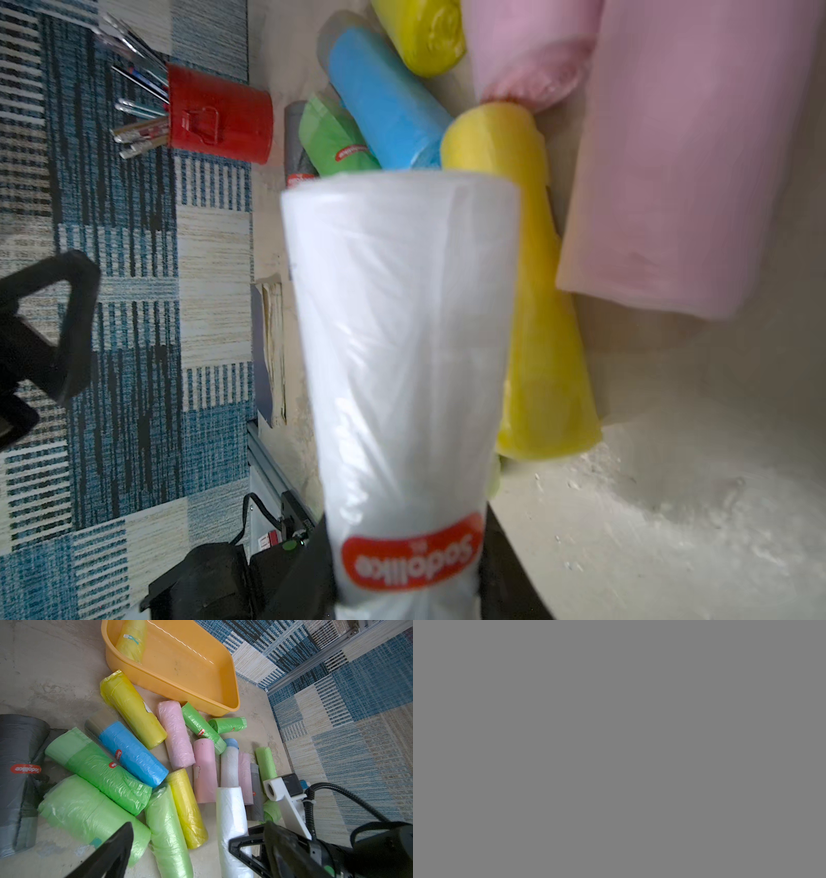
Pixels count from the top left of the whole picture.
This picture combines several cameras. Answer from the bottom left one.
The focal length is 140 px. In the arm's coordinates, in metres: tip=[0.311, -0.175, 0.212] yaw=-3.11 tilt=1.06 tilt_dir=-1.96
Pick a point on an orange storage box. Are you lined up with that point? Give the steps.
Orange storage box: pixel (170, 684)
Where the gripper would land, going straight down: (130, 823)
Gap right in the picture ≈ 0.012 m
Gap up in the picture ≈ 0.233 m
Picture right, in the arm's axes = (cos(yaw), sin(yaw)) = (cos(-3.11), sin(-3.11)) = (-1.000, -0.032)
Picture up, in the arm's axes = (-sin(yaw), cos(yaw)) = (0.032, -1.000)
Move = gap right × picture right + gap up × picture up = 0.012 × (-1.000, -0.032) + 0.233 × (0.032, -1.000) = (-0.005, -0.233) m
Goal = tip + move = (0.311, -0.175) + (-0.005, -0.233) = (0.306, -0.408) m
Length of the move = √((-0.005)² + (-0.233)²) = 0.233 m
Lined up (within 0.02 m)? 0.233 ≥ 0.02, so no
